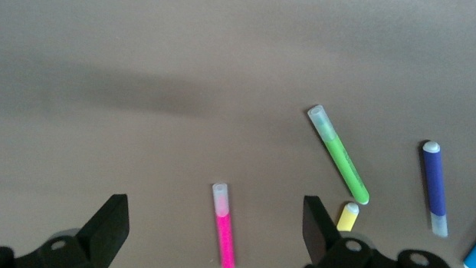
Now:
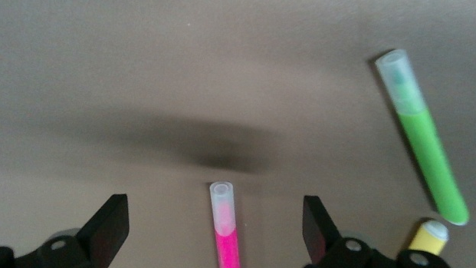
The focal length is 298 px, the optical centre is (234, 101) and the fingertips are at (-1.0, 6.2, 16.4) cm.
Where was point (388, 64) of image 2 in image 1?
[314, 114]
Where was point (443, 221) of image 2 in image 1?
[356, 202]
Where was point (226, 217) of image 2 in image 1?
[223, 204]
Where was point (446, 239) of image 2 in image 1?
[357, 213]
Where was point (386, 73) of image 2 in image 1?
[313, 119]
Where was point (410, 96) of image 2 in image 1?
[327, 131]
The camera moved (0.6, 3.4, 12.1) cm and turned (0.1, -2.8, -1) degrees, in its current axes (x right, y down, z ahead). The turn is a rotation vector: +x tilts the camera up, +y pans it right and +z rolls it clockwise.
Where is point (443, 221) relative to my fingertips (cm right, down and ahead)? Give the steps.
Match in image 1: (356, 202)
Lens distortion: small
With the camera's turn undone = (356, 202) rotated by (-0.1, 2.8, 1) degrees = (372, 207)
Parallax in x = 372 - 443 = -71 px
Pixels from centre = 372 - 234 = 138 px
Depth = (focal length * move right - pixels from centre * move ahead) / parallax = (298 * 0.6 - 138 * 12.1) / (-71) = (178.8 - 1669.8) / (-71) = -1491 / (-71) = 21.0 cm
Right of the camera: about 14.9 cm
Down from the camera: about 8.5 cm
From the fingertips = (right, down, depth) - fingertips = (14.9, 8.5, 21.0) - (-1.0, 6.2, 16.4) = (15.9, 2.3, 4.6) cm
Would closing now pinch that exact spot? no
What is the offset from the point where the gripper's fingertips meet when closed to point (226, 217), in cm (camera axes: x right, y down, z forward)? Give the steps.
Match in image 1: (223, 204)
Lens distortion: small, but the shift is too small to rely on once the turn is undone
Depth: about 20.6 cm
Right of the camera = (x - centre x) * depth / focal length = (226 - 234) * 20.6 / 298 = -0.6 cm
Down from the camera = (y - centre y) * depth / focal length = (217 - 101) * 20.6 / 298 = 8.0 cm
From the fingertips = (right, down, depth) - fingertips = (-0.6, 8.0, 20.6) - (-1.0, 6.2, 16.4) = (0.4, 1.8, 4.2) cm
Would closing now pinch that exact spot? no
